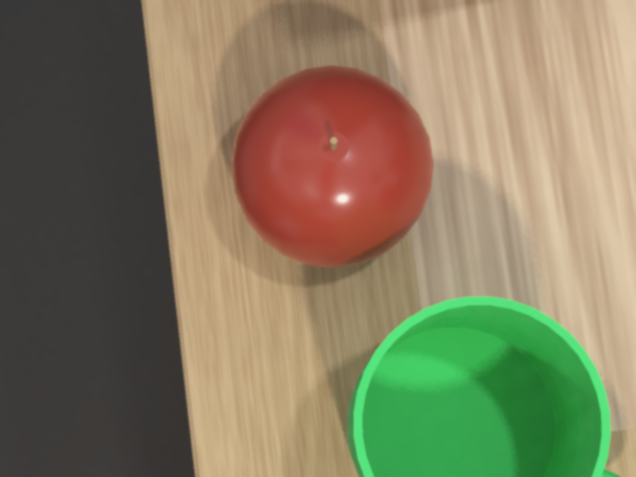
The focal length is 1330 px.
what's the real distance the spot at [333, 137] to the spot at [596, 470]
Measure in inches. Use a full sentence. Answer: The distance separating the spot at [333, 137] and the spot at [596, 470] is roughly 5.9in.
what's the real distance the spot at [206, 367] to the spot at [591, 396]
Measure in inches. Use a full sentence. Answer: The distance separating the spot at [206, 367] and the spot at [591, 396] is roughly 6.6in.
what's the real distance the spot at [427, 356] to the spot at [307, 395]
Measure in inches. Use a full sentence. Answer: The distance separating the spot at [427, 356] and the spot at [307, 395] is roughly 2.1in.
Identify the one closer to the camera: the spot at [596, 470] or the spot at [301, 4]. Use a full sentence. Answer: Of the two, the spot at [596, 470] and the spot at [301, 4], the one nearest the camera is the spot at [596, 470].
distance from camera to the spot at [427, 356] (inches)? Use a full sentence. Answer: In camera coordinates, the spot at [427, 356] has a depth of 21.7in.
